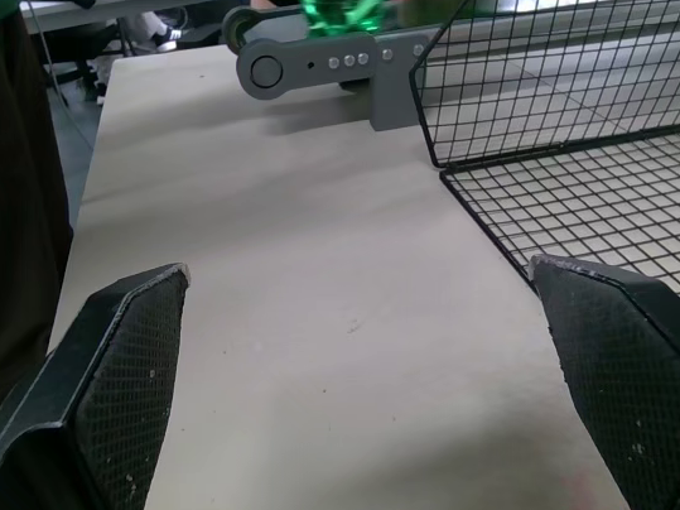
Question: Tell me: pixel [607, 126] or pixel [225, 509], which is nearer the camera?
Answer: pixel [225, 509]

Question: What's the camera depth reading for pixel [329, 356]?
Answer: approx. 212 millimetres

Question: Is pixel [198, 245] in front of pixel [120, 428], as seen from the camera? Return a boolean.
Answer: false

